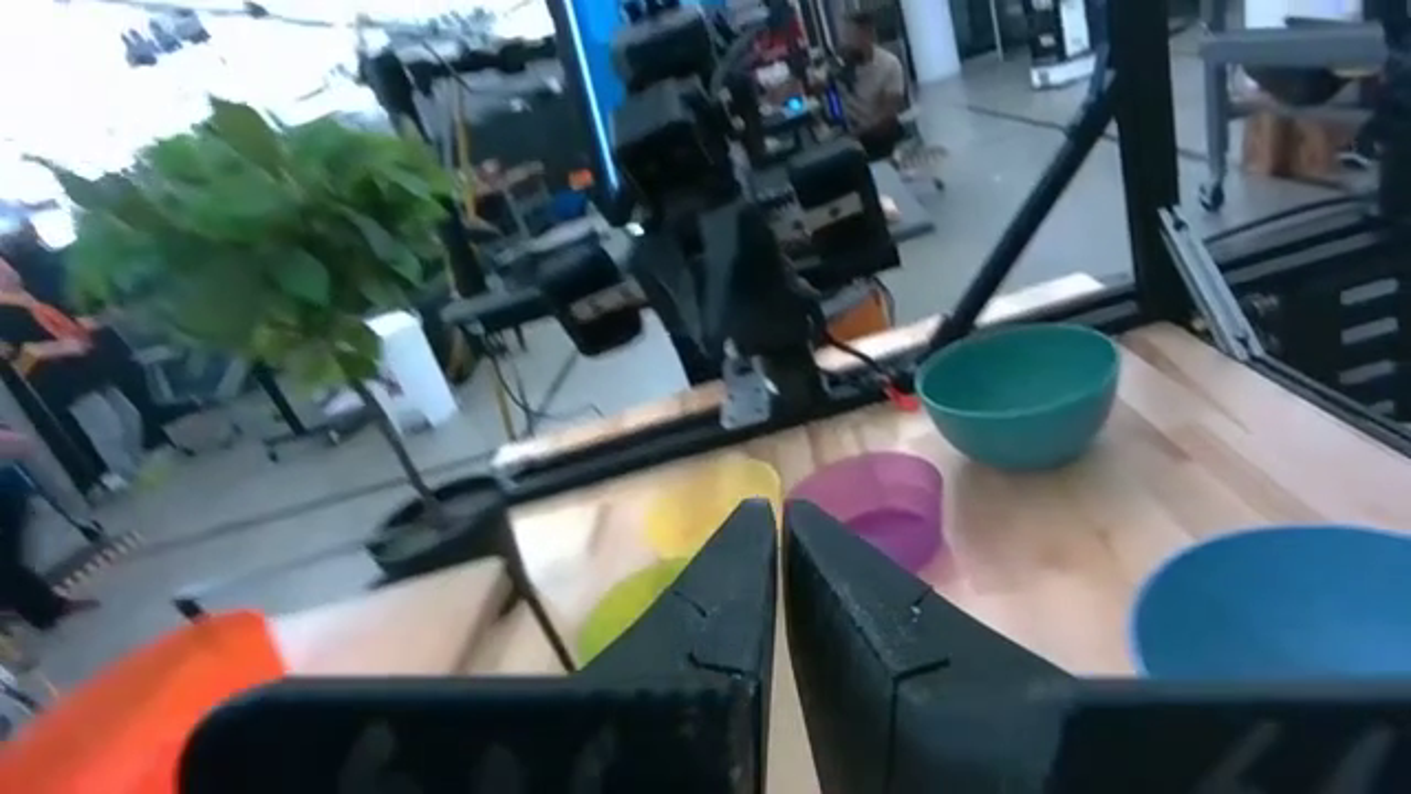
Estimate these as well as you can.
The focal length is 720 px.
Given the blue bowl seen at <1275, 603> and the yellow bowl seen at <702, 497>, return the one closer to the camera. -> the blue bowl
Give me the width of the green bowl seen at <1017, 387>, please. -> 14.1 cm
